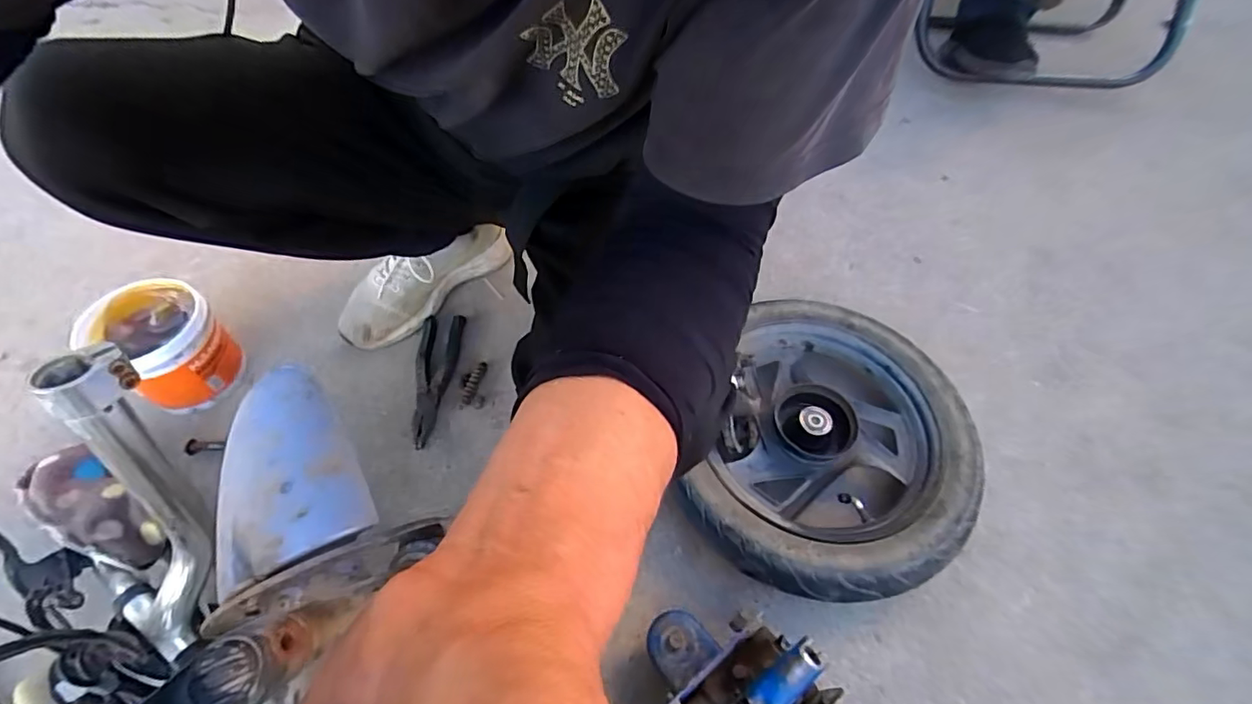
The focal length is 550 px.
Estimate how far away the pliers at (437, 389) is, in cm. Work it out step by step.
Opposite edges: (452, 316), (425, 446)
Real span across the line of sight ~ 16.9 cm
Span in pixels = sqrt((452 - 425)**2 + (446 - 316)**2) = 133 px
Depth = focal length * real span / span in pixels = 550 * 16.9 / 133 = 69.9 cm
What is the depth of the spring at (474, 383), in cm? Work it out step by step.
Opposite edges: (481, 361), (466, 405)
Real span across the line of sight ~ 5.9 cm
Span in pixels = sqrt((481 - 466)**2 + (405 - 361)**2) = 46 px
Depth = focal length * real span / span in pixels = 550 * 5.9 / 46 = 70.5 cm
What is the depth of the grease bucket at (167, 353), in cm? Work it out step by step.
Opposite edges: (100, 297), (231, 386)
Real span across the line of sight ~ 18.7 cm
Span in pixels = sqrt((231 - 100)**2 + (386 - 297)**2) = 158 px
Depth = focal length * real span / span in pixels = 550 * 18.7 / 158 = 65.1 cm
